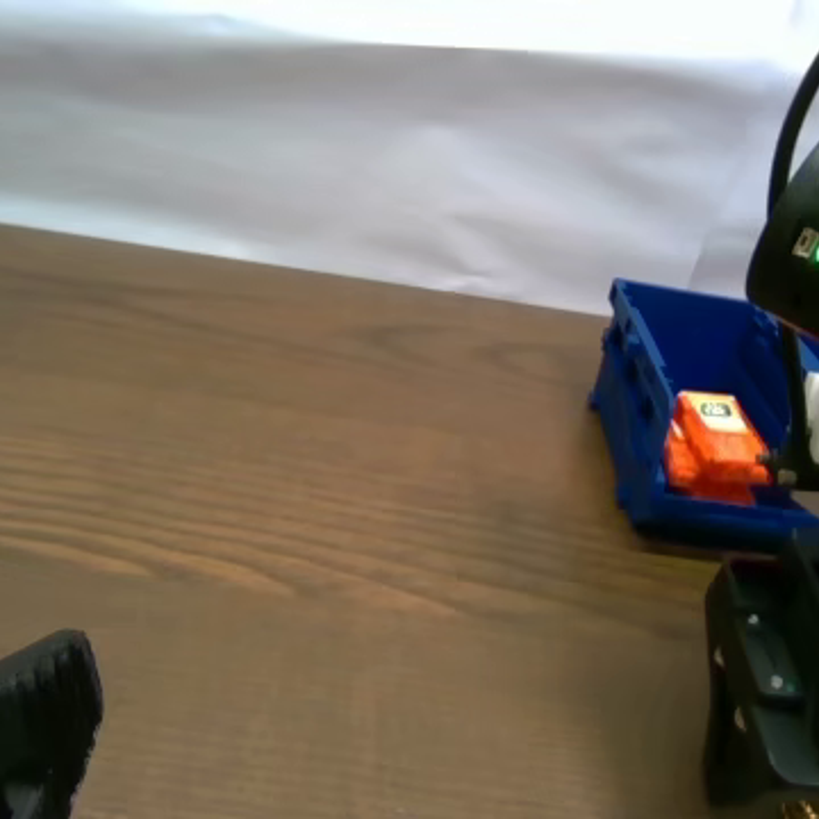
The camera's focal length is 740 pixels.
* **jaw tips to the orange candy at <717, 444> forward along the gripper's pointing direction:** 28.3 centimeters
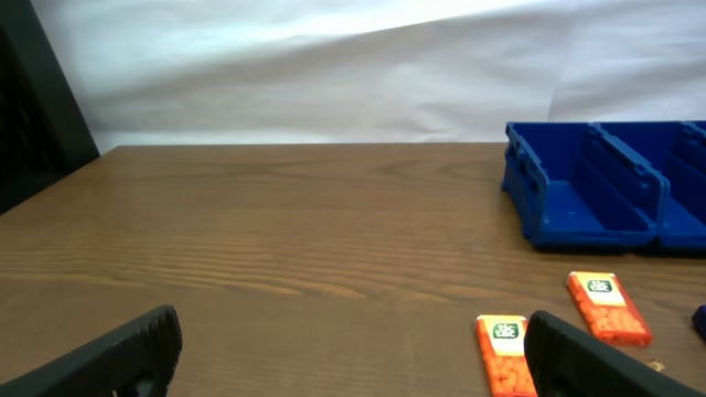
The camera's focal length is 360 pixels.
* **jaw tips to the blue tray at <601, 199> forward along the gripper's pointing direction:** 29.6 centimeters
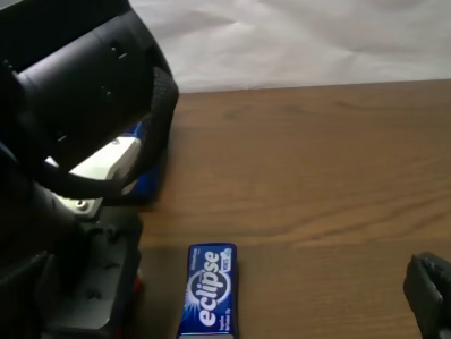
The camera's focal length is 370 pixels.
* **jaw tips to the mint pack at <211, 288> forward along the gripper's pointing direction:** 10.9 centimeters
